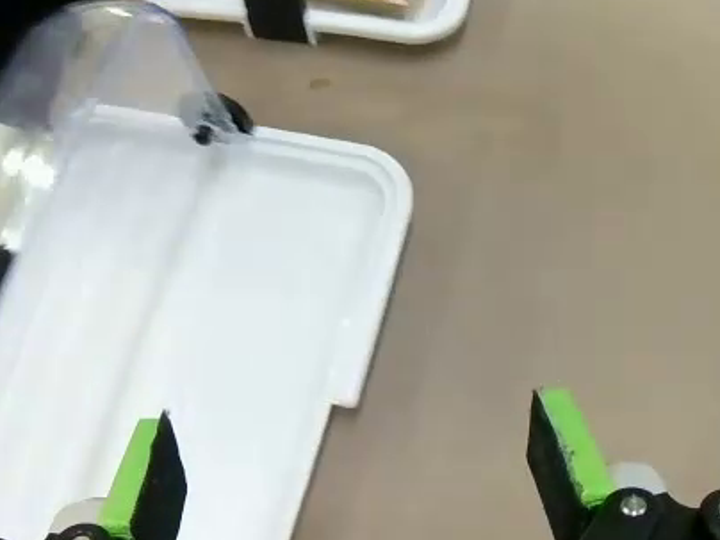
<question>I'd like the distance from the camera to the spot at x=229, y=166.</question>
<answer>47.5cm</answer>
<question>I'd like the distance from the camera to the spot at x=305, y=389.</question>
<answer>41.0cm</answer>
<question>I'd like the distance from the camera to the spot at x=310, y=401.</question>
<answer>40.6cm</answer>
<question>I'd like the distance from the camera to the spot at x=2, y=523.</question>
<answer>38.9cm</answer>
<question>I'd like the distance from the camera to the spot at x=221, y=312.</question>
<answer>43.6cm</answer>
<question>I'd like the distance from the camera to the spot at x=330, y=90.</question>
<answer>50.2cm</answer>
